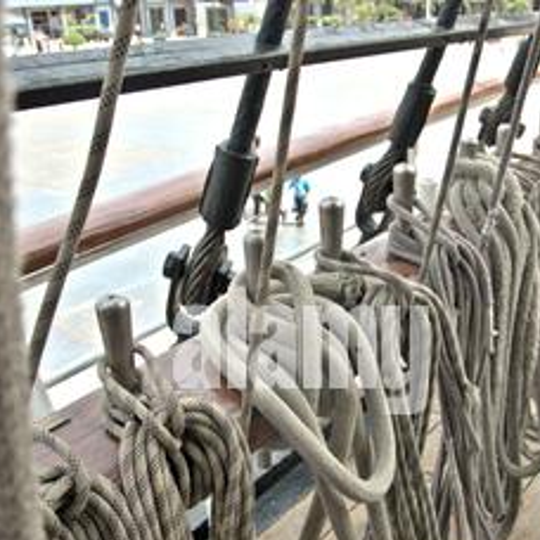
Q: The wooden handrail at [190, 185] vs the belaying pin at [119, 339], which is nearer the lens?
A: The belaying pin
Q: The belaying pin at [119, 339] less wide than 0.03 m? Reply YES or NO.
A: NO
